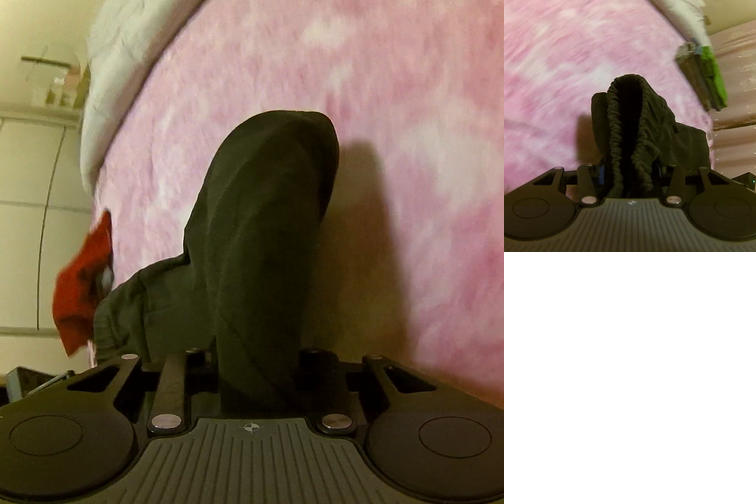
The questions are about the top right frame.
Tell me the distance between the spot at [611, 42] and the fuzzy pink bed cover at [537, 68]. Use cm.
I'd say 18.7 cm.
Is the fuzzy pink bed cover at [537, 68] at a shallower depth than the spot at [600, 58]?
Yep.
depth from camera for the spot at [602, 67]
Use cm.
About 26.1 cm from the camera.
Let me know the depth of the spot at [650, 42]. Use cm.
41.8 cm, roughly.
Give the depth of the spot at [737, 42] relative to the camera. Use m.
I'd say 1.156 m.
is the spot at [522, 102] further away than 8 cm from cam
Yep.
